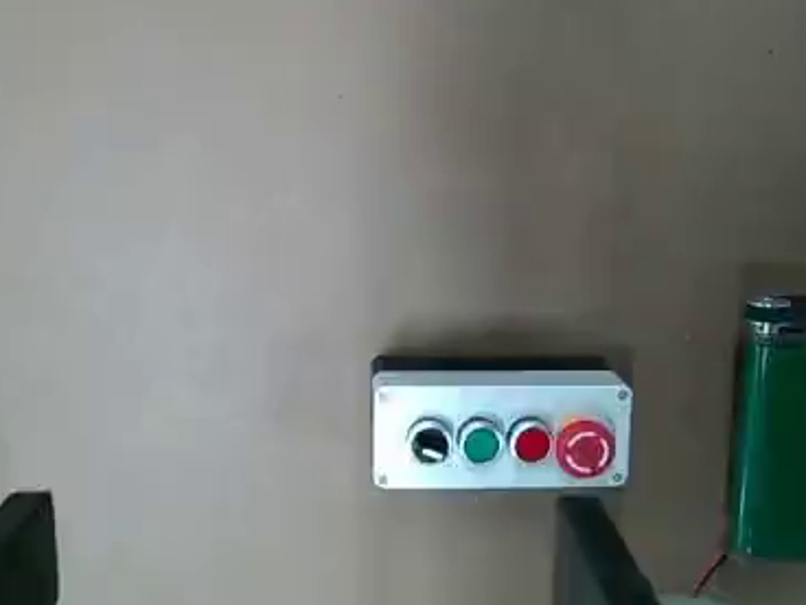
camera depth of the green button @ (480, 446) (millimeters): 552
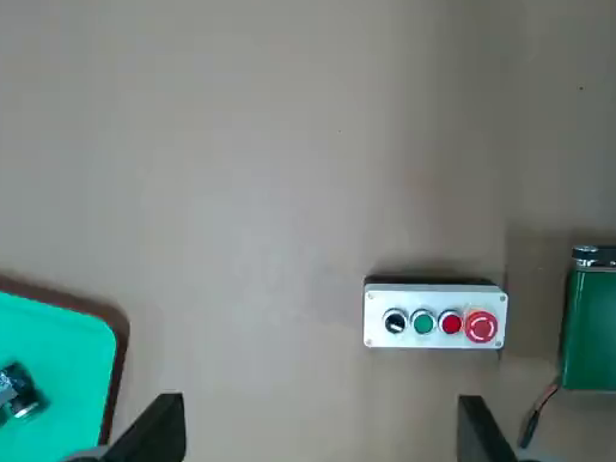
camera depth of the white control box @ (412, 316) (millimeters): 551
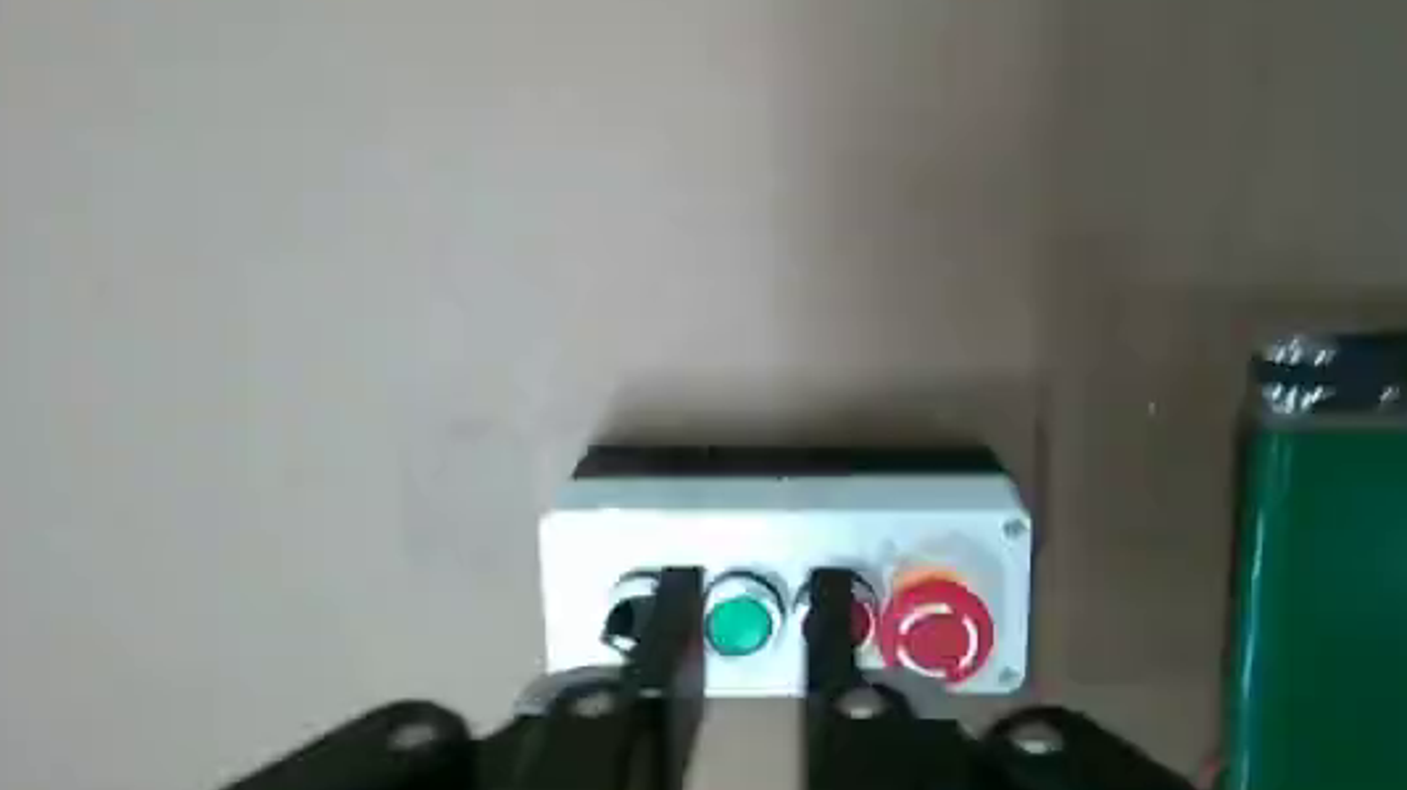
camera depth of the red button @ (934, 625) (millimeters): 339
